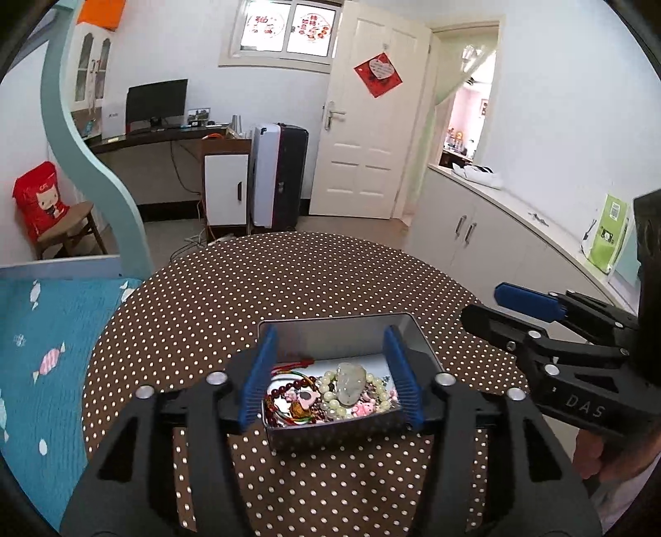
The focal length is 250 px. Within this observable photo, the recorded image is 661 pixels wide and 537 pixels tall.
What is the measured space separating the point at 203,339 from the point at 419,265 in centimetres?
37.0

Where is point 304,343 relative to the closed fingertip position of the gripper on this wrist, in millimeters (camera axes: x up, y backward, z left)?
(-35, -94, 24)

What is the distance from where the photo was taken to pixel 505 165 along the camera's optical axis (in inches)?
45.97

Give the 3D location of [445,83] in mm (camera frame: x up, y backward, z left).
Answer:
(1629, -1647, -1018)

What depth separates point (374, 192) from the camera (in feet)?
7.452

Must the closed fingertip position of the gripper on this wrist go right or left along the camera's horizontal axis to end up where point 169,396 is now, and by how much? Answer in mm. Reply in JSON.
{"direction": "left", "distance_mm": 52}

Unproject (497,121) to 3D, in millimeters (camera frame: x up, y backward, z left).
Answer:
(911, -1137, -1039)

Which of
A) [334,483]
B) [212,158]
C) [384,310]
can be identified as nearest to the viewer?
[334,483]

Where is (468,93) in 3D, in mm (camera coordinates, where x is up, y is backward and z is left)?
(3282, -3428, -2592)

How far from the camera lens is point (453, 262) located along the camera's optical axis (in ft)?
3.647

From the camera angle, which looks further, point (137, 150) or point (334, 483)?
point (137, 150)

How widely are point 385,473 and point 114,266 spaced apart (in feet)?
2.837

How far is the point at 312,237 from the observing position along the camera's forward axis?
0.467 meters

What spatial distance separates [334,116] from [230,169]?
98.3cm

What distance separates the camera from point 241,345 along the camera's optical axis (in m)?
0.252

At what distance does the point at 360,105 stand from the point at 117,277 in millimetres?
1998

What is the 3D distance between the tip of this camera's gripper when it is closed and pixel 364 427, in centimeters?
9.3

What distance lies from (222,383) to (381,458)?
0.182 meters

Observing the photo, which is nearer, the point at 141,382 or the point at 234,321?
the point at 141,382

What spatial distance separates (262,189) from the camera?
1.612 m

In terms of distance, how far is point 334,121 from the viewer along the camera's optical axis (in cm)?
179.7

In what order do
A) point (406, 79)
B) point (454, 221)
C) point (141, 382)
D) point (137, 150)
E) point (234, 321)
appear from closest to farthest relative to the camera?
point (141, 382), point (234, 321), point (454, 221), point (137, 150), point (406, 79)

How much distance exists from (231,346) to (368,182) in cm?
217.6

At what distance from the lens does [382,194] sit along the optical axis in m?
2.299

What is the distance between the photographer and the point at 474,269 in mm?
987

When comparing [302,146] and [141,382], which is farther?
[302,146]

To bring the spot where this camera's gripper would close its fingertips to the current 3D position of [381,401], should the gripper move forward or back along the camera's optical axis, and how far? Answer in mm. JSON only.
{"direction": "forward", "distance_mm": 84}
